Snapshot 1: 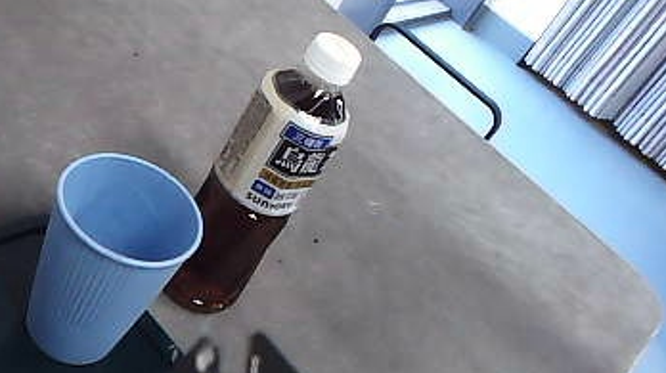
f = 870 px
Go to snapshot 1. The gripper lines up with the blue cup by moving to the left.
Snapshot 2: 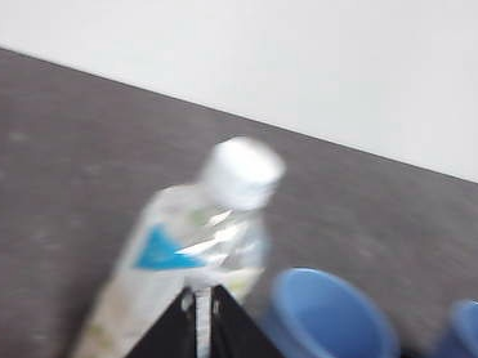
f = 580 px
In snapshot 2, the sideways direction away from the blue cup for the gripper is left.
